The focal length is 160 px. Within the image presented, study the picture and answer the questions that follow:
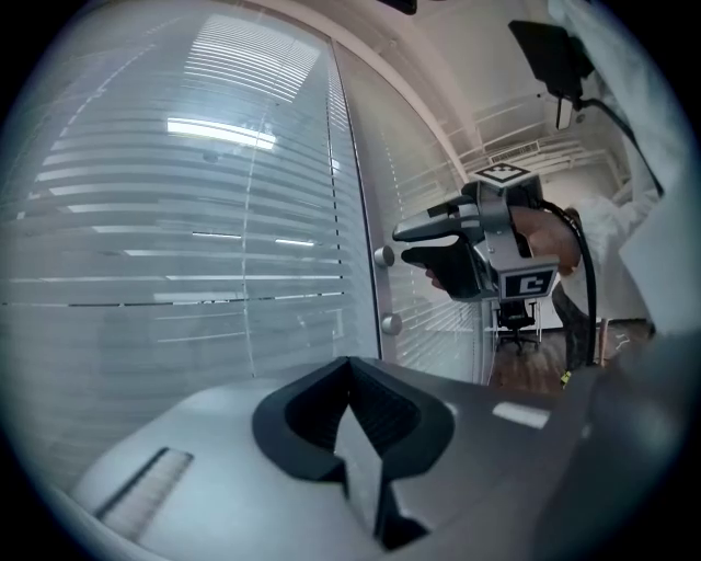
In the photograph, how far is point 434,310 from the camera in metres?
0.367

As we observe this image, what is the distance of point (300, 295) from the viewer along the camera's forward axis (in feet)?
0.537

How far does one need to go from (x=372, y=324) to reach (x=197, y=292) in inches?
7.75

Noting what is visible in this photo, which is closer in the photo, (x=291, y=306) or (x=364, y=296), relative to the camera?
(x=291, y=306)

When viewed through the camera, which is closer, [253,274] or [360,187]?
[253,274]

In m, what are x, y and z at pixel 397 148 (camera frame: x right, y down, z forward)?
(0.137, -0.378, 0.393)

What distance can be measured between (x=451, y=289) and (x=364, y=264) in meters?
0.116

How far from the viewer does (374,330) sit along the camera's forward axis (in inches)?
8.59

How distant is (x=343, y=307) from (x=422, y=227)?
0.133 meters

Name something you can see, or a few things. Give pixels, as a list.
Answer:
- office chair (515, 323)

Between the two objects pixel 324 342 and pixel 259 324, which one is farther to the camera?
pixel 324 342

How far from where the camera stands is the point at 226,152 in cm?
12.5

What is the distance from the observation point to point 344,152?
0.240 metres

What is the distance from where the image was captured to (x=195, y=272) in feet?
0.344

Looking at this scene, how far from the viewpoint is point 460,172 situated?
1.513 metres

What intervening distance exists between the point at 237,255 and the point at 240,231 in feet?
0.076

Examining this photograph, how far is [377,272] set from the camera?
221 millimetres

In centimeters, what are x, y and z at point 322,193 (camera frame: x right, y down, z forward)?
(-3.5, -11.3, 20.1)
